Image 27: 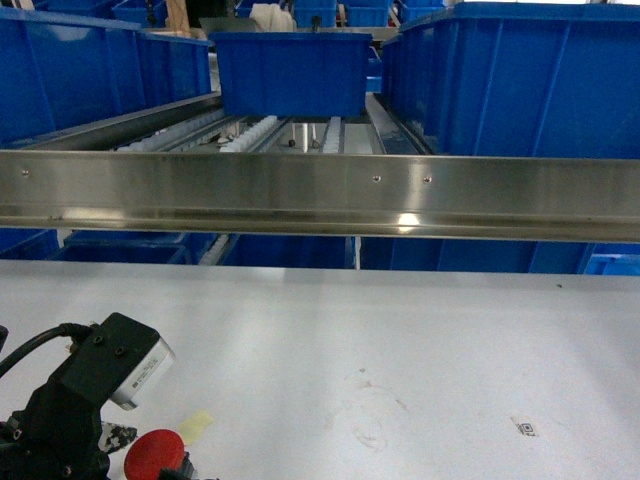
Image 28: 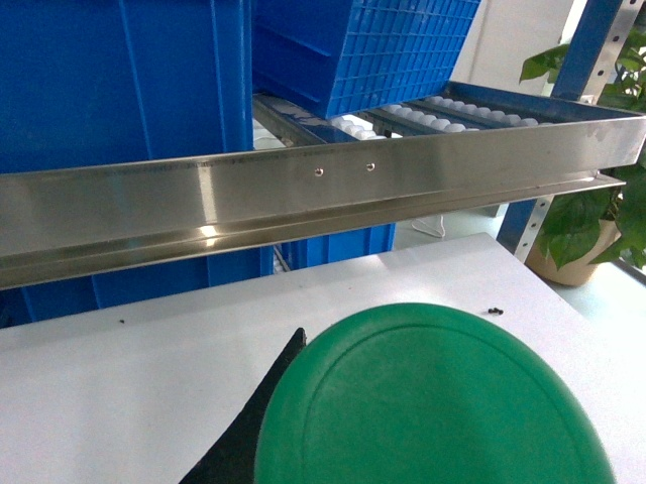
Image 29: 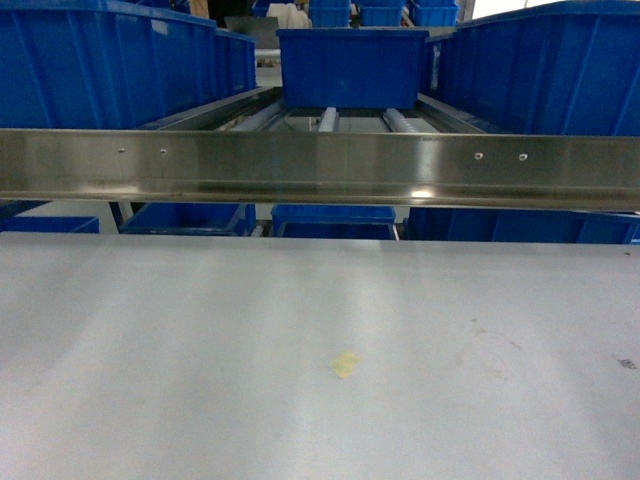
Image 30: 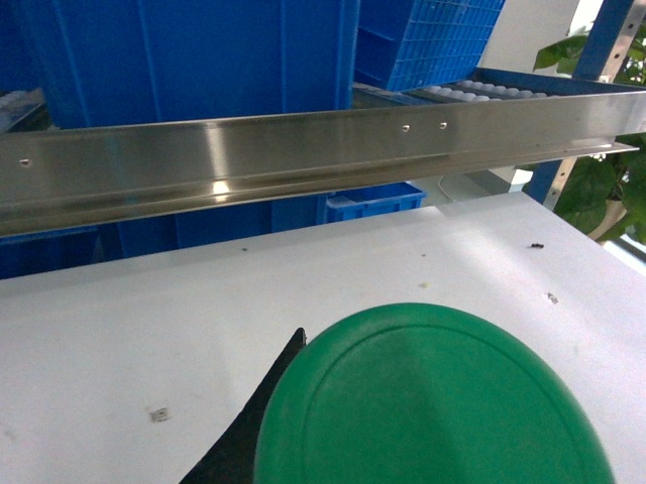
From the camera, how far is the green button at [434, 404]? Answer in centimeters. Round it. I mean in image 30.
Approx. 8 cm
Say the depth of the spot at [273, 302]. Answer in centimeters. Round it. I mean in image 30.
Approx. 46 cm
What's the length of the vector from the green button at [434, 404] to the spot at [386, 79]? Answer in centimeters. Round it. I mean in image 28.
Approx. 74 cm
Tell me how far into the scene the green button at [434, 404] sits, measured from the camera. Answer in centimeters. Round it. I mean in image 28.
Approx. 8 cm
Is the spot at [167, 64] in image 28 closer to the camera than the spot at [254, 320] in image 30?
Yes
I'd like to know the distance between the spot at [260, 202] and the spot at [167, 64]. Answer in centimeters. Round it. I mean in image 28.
Approx. 14 cm
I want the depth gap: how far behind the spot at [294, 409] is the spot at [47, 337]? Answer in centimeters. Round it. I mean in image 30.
Approx. 33 cm
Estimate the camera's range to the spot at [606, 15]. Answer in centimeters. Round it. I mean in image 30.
Approx. 75 cm
